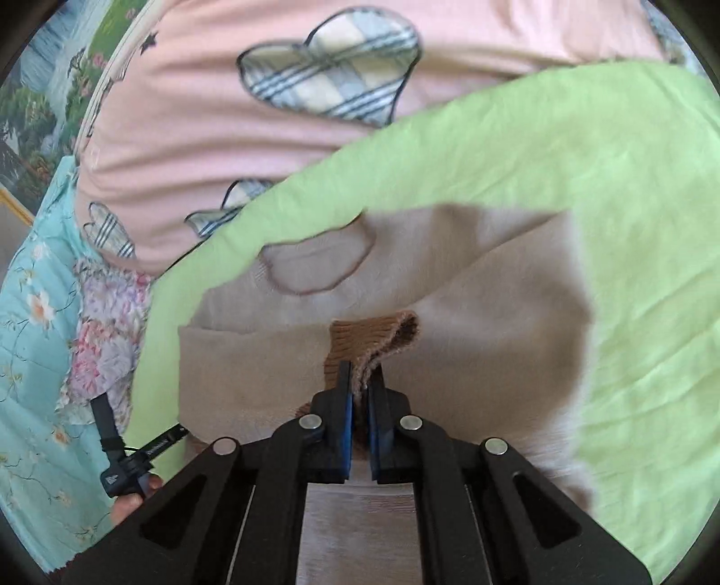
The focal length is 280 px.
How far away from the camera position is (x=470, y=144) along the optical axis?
240 mm

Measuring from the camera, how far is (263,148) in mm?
326

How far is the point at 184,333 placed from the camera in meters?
0.349

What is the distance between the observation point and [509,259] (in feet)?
0.550

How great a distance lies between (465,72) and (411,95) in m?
0.076

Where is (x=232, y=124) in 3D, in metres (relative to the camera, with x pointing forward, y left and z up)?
(0.282, 0.162, 0.222)

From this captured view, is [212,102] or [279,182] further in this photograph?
[279,182]

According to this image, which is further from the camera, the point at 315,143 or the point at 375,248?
the point at 315,143

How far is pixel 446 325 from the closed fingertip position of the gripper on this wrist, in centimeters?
8.8

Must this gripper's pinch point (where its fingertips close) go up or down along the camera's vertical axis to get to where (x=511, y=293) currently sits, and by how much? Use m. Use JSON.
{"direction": "up", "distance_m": 0.039}

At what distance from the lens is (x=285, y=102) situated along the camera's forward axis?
0.874 feet

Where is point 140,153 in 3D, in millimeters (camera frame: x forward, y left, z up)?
(283, 331, 218)

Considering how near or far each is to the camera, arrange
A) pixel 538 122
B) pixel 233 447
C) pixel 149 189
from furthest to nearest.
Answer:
pixel 149 189
pixel 538 122
pixel 233 447

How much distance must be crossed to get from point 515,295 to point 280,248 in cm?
26.6

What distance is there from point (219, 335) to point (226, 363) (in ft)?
0.148

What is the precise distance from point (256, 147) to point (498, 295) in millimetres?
344

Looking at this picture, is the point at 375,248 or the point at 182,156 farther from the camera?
the point at 182,156

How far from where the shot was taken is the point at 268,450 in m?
0.064

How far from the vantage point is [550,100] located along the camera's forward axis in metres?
0.189

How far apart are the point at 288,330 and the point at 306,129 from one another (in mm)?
250

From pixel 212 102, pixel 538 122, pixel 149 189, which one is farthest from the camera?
pixel 149 189

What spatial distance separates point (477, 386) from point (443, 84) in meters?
0.324

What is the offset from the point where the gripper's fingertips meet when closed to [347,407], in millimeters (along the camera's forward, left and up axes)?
(-41, 4, 0)

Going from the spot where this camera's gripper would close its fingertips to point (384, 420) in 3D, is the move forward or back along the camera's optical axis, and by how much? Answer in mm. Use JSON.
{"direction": "back", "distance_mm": 48}

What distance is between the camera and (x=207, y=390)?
285mm

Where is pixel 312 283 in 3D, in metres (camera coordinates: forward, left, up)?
(0.289, 0.048, 0.014)

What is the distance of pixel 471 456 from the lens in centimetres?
6.4
